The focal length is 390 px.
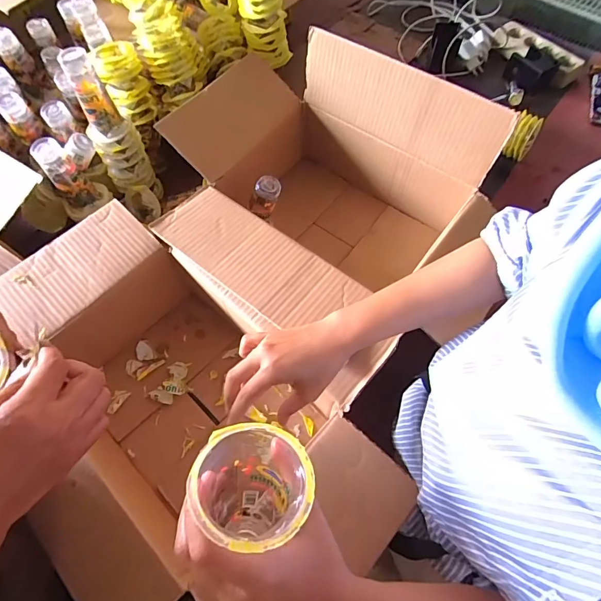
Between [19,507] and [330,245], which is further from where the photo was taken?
[330,245]

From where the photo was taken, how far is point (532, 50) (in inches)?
33.96

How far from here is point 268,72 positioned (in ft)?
2.13

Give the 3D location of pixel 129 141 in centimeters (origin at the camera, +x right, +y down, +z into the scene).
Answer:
(-28.6, -26.6, 63.2)

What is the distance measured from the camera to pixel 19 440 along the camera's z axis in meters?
0.24

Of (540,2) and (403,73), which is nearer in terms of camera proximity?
(403,73)

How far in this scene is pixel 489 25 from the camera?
2.996 feet

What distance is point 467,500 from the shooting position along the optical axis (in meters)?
0.26

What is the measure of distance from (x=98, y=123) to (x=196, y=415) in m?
0.47

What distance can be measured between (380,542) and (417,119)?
54.9 cm

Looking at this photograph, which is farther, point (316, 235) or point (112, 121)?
point (316, 235)

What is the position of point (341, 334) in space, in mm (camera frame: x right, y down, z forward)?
(38, 31, 362)

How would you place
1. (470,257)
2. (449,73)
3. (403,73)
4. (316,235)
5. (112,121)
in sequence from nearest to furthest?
1. (470,257)
2. (403,73)
3. (112,121)
4. (316,235)
5. (449,73)

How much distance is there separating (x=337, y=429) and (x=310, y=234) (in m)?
0.38

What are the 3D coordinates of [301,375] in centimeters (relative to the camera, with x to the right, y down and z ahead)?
(0.0, 6.8, 35.3)

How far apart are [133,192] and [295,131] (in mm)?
311

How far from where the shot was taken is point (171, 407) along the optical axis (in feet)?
1.90

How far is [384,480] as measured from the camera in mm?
425

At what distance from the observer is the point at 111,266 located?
0.53 meters

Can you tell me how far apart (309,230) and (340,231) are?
2.22 inches

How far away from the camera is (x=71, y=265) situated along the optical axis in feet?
1.74

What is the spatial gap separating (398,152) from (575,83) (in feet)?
1.85

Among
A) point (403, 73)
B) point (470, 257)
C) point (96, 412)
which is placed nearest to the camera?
point (96, 412)
